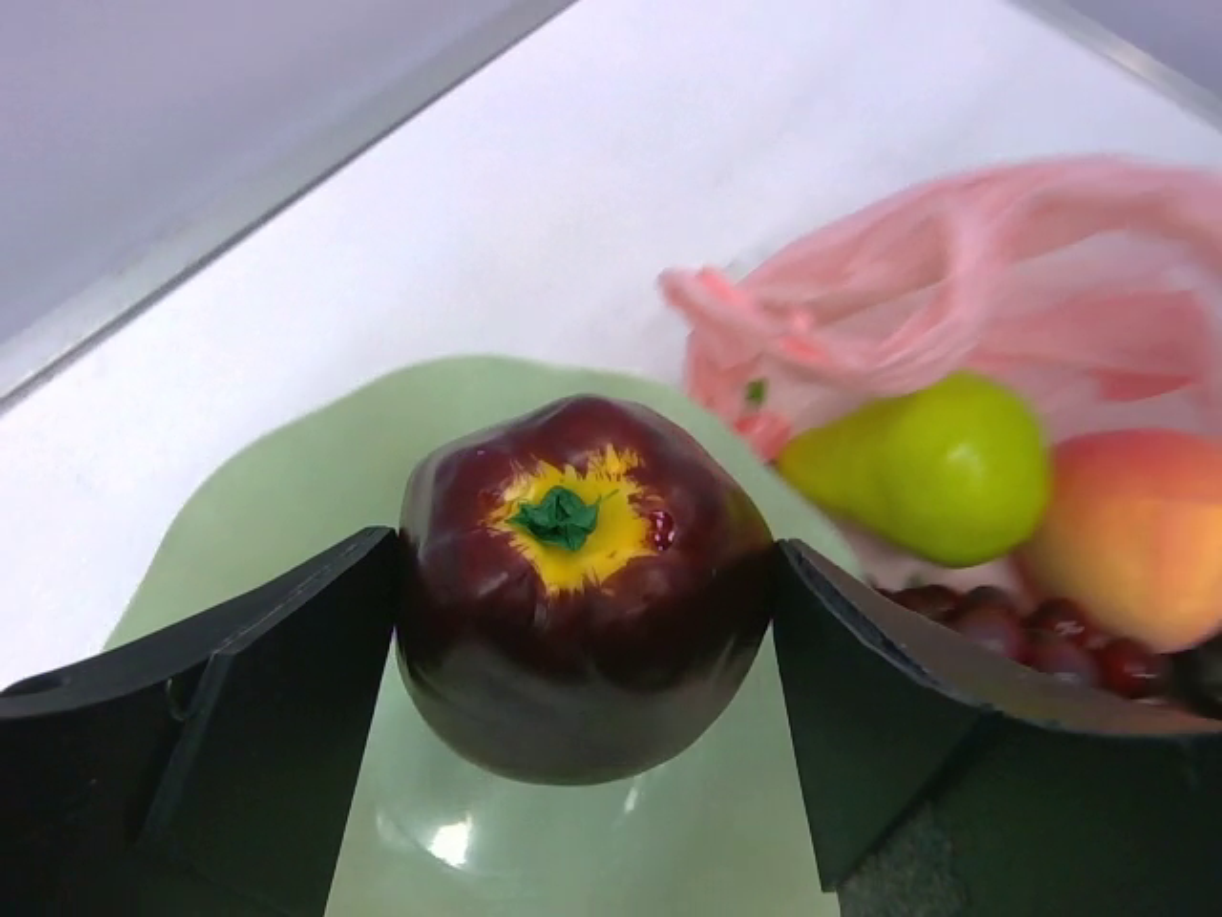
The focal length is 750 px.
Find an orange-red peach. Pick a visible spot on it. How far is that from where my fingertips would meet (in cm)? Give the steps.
Where the fingertips would meet: at (581, 553), depth ~ 14.9 cm
Orange-red peach: at (1127, 543), depth ~ 24.4 cm
Forward = object depth - fingertip depth = 24.4 - 14.9 = 9.5 cm
Right of the fingertips ~ 17.6 cm
Down from the fingertips ~ 0.8 cm
Straight-line distance = sqrt(forward**2 + right**2 + down**2) = sqrt(9.5**2 + 17.6**2 + 0.8**2) = 20.0 cm
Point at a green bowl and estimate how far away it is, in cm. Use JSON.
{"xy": [701, 835], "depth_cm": 25.6}
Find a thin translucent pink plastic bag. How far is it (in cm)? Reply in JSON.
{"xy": [1062, 277], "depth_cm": 26.2}
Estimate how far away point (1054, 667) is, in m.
0.219
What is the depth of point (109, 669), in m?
0.079
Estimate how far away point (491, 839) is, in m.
0.250
